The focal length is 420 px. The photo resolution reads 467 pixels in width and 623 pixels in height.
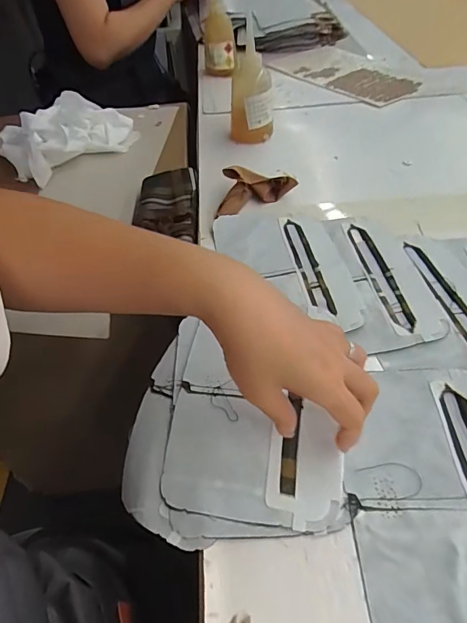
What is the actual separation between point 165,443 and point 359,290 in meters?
0.238

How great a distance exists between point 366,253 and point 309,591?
0.326 meters

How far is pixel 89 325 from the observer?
47.2cm

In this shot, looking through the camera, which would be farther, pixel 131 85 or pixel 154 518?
pixel 131 85

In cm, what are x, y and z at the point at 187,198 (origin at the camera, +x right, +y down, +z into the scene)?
(-6.0, -14.6, 53.8)

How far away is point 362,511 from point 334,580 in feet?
0.154

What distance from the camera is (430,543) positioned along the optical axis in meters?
0.271

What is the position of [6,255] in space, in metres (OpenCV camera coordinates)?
(-0.144, -0.036, 0.261)

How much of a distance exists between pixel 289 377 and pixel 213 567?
5.17 inches

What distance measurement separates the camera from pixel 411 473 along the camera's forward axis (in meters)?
0.301

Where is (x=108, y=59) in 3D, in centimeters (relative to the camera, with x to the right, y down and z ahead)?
(-28.9, -58.2, 95.5)

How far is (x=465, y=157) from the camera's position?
0.579 m

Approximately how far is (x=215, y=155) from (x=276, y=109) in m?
0.164

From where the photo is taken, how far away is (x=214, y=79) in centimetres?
81.7

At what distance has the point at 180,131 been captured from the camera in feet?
2.335

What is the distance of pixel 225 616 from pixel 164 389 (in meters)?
0.171

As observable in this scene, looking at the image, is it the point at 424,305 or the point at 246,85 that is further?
the point at 246,85

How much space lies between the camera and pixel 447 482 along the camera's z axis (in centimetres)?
29.5

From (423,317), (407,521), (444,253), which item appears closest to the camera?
(407,521)

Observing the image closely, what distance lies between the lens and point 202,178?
22.93 inches

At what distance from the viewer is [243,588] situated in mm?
257

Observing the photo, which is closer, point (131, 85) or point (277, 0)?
point (277, 0)

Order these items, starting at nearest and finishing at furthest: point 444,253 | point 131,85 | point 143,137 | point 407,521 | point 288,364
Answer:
1. point 288,364
2. point 407,521
3. point 444,253
4. point 143,137
5. point 131,85
